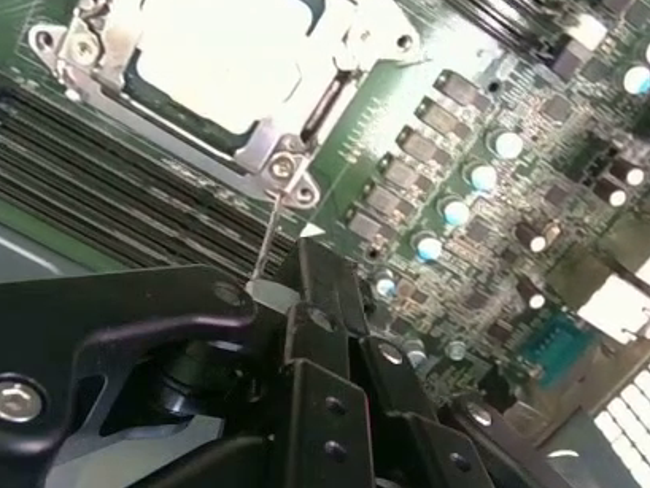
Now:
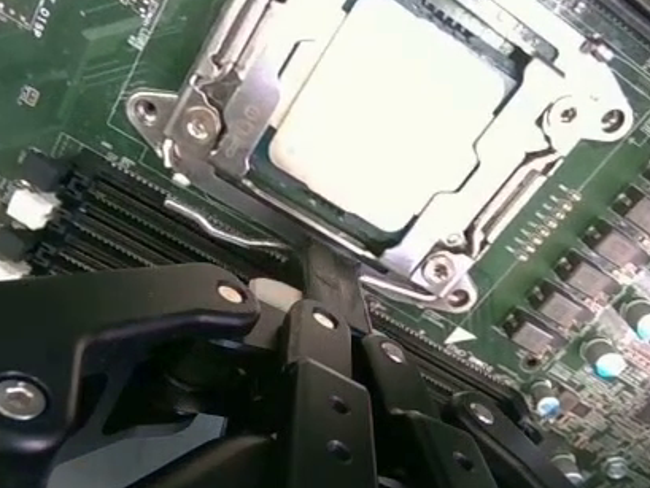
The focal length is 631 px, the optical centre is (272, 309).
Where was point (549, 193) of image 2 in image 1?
[364, 104]
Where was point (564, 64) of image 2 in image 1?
out of view
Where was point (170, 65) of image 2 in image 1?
[61, 3]
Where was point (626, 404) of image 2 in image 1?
[457, 291]
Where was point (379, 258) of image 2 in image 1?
[234, 159]
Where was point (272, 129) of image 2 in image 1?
[138, 51]
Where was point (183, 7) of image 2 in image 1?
out of view
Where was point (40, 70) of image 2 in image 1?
out of view
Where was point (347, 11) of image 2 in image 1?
out of view
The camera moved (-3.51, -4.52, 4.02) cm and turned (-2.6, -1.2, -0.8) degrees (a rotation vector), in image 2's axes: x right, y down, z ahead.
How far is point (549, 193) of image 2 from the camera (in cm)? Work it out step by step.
Same point in image 1: (364, 104)
Lens distortion: small
With the camera's turn undone = (364, 104) rotated by (2.6, 1.2, 0.8) degrees = (382, 73)
Disparity in x = 382 - 549 = -167 px
Pixels from centre = 382 - 272 = 110 px
Depth = (focal length × move right - pixels from centre × move ahead) / disparity = (631 × (-3.51) - 110 × 4.02) / (-167) = (-2214.81 - 442.2) / (-167) = -2657.01 / (-167) = 15.9 cm
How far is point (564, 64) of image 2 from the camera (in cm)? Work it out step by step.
Same point in image 1: out of view, so can't triangulate
Depth ≈ 14.1 cm
